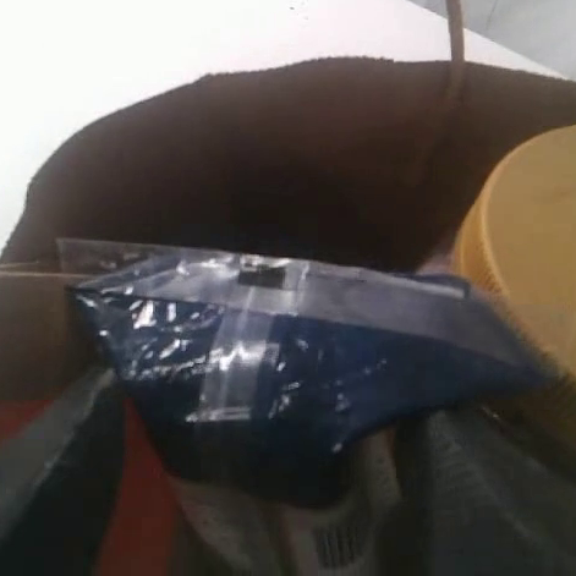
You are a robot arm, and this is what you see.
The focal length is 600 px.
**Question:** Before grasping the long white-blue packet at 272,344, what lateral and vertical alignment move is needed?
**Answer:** right: 0.1cm / up: 2.3cm

